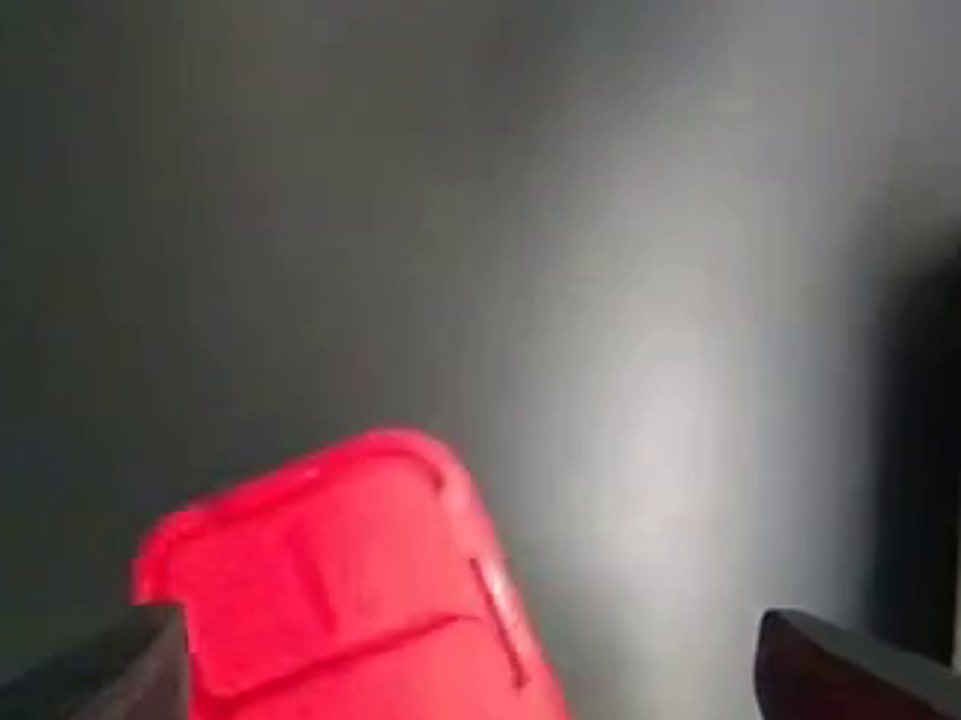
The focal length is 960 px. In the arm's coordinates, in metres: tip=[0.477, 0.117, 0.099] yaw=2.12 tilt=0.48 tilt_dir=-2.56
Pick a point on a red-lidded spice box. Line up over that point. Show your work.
Red-lidded spice box: at (362, 695)
Where the gripper would land: (469, 638)
Gap right in the image ~ -0.014 m
Gap up in the image ~ -0.007 m
Image right, in the arm's axes = (cos(yaw), sin(yaw)) = (cos(2.12), sin(2.12)) = (-0.522, 0.853)
Image up, in the arm's axes = (-sin(yaw), cos(yaw)) = (-0.853, -0.522)
Move = gap right * image right + gap up * image up = -0.014 * (-0.522, 0.853) + (-0.007) * (-0.853, -0.522) = (0.013, -0.008) m
New position = tip + move = (0.477, 0.117) + (0.013, -0.008) = (0.490, 0.109) m
Length of the move = sqrt(0.013**2 + (-0.008)**2) = 0.015 m
Lined up to begin with (within 0.02 m)? 0.015 < 0.02, so yes
